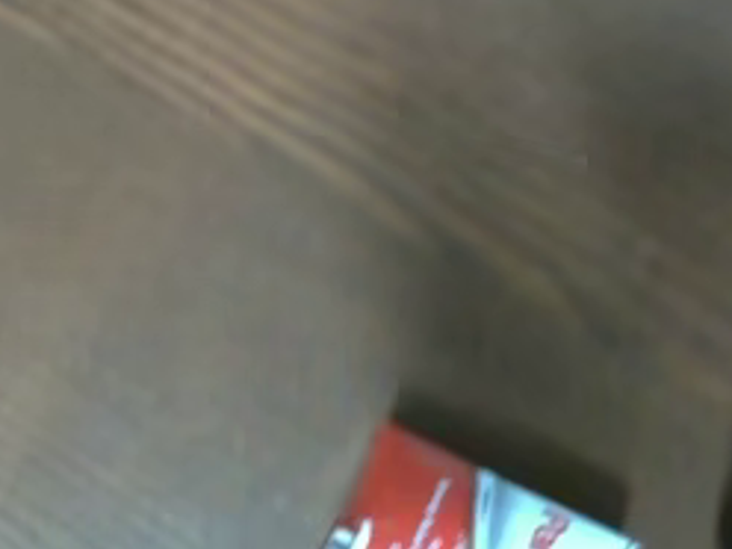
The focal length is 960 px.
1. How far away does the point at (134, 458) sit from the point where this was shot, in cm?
31.5 cm
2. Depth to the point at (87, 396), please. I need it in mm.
321 mm
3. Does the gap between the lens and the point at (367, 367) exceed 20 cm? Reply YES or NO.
YES
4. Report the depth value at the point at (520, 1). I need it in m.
0.365 m
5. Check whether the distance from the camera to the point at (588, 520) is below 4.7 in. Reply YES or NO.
NO
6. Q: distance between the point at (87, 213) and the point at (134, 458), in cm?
8.8 cm
